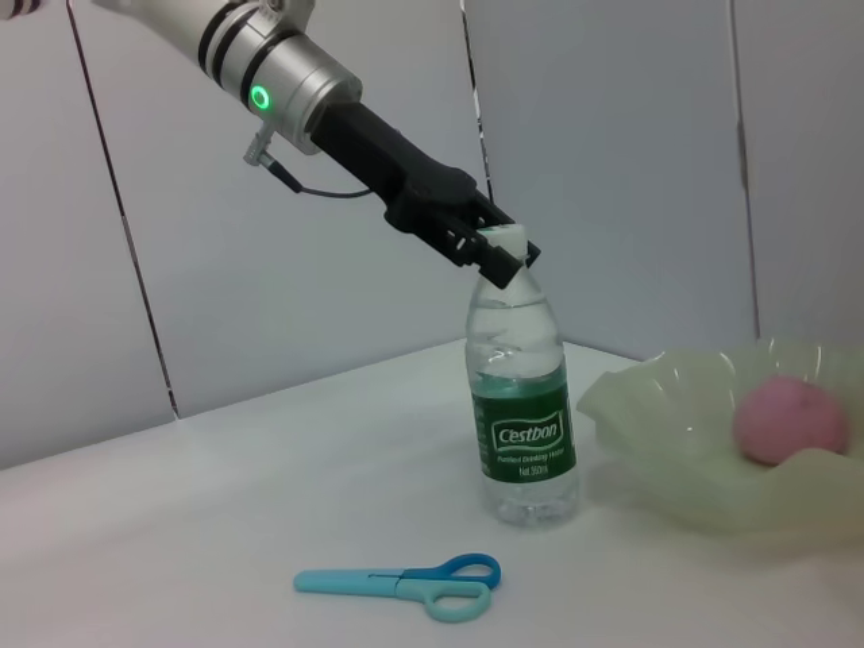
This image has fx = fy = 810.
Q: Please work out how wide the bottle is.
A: 5.6 centimetres.
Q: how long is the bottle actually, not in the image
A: 14.4 centimetres.
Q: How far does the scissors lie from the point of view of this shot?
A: 44.2 centimetres.
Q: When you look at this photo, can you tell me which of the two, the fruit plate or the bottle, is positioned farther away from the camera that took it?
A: The fruit plate.
